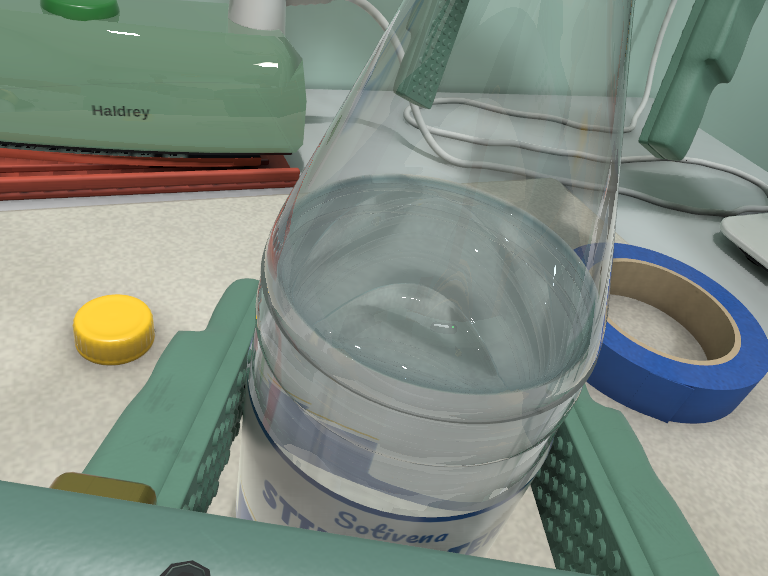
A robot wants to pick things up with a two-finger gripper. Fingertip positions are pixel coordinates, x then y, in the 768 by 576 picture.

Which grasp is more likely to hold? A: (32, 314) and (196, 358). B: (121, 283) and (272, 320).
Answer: A

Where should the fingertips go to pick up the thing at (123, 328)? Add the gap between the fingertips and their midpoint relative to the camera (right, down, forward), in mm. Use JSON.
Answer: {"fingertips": [[44, 344], [180, 327]], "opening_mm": 53, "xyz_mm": [-114, 20, 258]}

